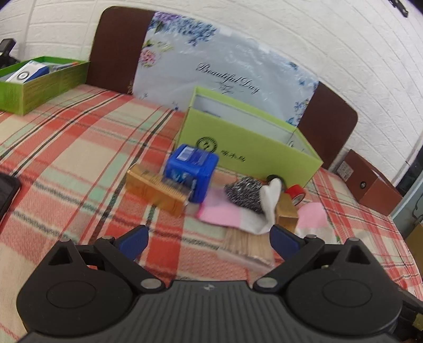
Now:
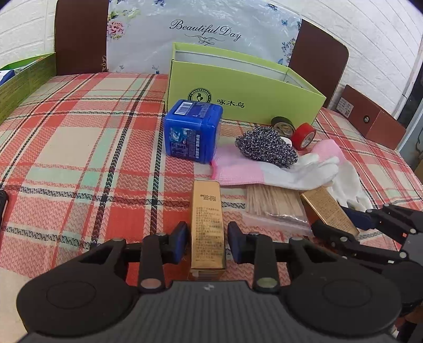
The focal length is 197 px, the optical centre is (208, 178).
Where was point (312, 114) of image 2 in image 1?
[307, 177]
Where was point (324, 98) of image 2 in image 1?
[321, 163]
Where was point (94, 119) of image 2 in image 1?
[110, 140]
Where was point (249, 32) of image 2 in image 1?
[267, 87]
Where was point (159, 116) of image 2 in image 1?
[168, 153]
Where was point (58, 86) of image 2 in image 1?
[85, 96]
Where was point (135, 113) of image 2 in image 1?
[147, 146]
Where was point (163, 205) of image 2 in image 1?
[153, 233]
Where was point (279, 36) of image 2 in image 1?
[294, 96]
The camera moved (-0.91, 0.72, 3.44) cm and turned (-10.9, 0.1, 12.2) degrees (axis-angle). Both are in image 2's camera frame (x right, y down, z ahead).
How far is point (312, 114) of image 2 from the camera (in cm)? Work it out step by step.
In image 1: (307, 177)
Lens distortion: too large to triangulate
Depth ≈ 32.1 cm
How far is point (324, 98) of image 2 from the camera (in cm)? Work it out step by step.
In image 1: (321, 163)
Lens distortion: too large to triangulate
Depth ≈ 29.3 cm
